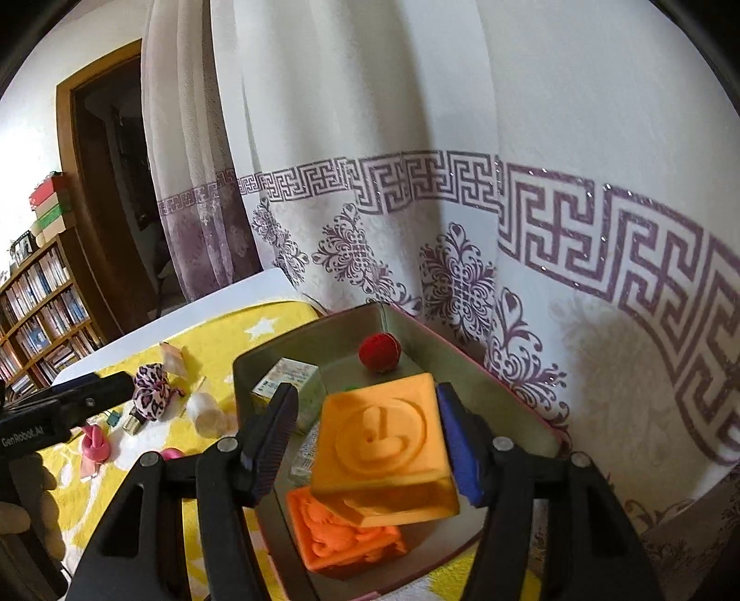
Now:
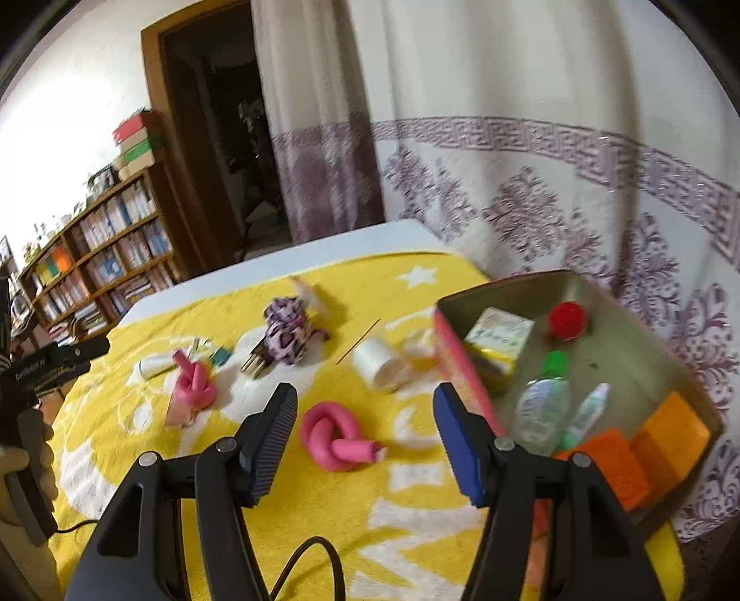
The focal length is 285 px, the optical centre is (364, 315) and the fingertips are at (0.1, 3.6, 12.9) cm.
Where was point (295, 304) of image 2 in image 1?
[153, 370]
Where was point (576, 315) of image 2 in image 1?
[386, 345]
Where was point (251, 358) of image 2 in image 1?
[129, 418]
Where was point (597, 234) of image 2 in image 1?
[385, 263]
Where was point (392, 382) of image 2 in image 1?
[213, 429]
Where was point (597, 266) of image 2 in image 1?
[397, 294]
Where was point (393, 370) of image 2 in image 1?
[210, 420]
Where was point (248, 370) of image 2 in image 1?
[128, 428]
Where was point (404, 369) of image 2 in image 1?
[220, 418]
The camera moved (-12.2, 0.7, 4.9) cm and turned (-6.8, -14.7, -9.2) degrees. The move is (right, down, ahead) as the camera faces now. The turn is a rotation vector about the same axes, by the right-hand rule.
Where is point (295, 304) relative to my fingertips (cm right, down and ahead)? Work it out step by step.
In image 1: (153, 370)
Lens distortion: too large to triangulate
Depth by eye ≈ 31.1 cm
Right of the camera ≈ -7.7 cm
Down from the camera ≈ -1.3 cm
From the fingertips = (right, down, depth) − fingertips = (-7.7, -1.3, 31.1) − (0.1, 3.6, 12.9) = (-7.8, -4.9, 18.2) cm
If I closed now, would that point be between the fingertips? no
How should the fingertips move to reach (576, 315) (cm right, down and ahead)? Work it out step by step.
In image 1: (386, 345)
Lens distortion: too large to triangulate
Depth by eye ≈ 22.0 cm
Right of the camera ≈ 20.6 cm
Down from the camera ≈ -0.1 cm
From the fingertips = (right, down, depth) − fingertips = (20.6, -0.1, 22.0) − (0.1, 3.6, 12.9) = (20.5, -3.7, 9.1) cm
If I closed now, would that point be between the fingertips? no
